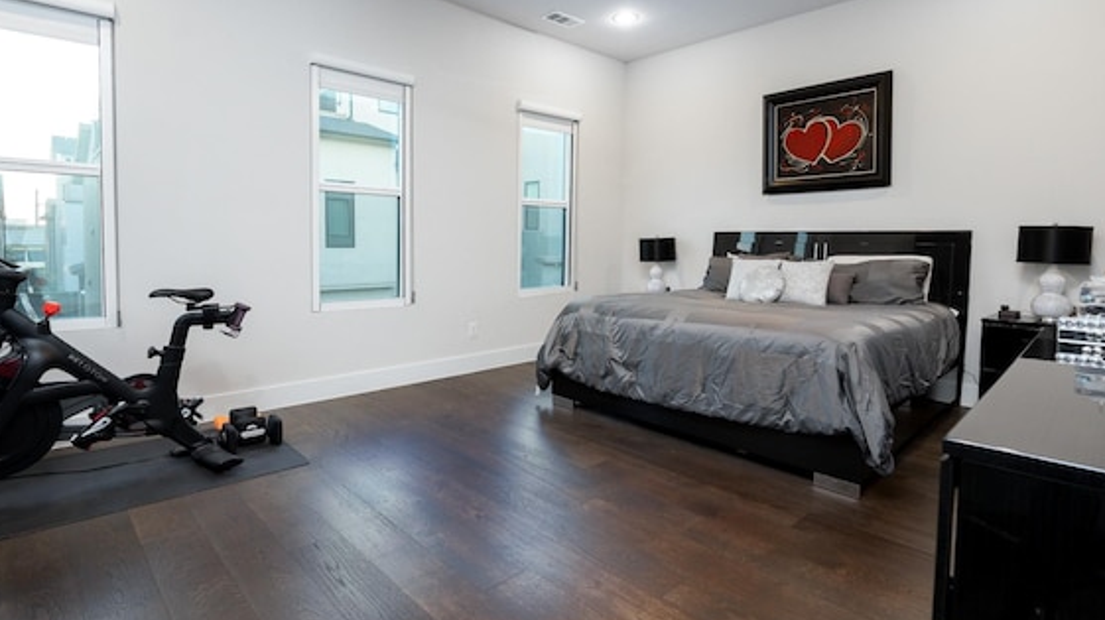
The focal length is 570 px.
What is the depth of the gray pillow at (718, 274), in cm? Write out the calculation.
Endpoints: (723, 255), (714, 292)
True size ~ 31.9 cm
Size in pixels = sqrt((723 - 714)**2 + (292 - 255)**2) = 38 px
Depth = focal length * true size / size in pixels = 570 * 31.9 / 38 = 478.5 cm
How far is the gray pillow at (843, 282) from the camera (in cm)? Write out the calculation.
Endpoints: (844, 264), (837, 304)
True size ~ 28.4 cm
Size in pixels = sqrt((844 - 837)**2 + (304 - 264)**2) = 41 px
Depth = focal length * true size / size in pixels = 570 * 28.4 / 41 = 394.8 cm
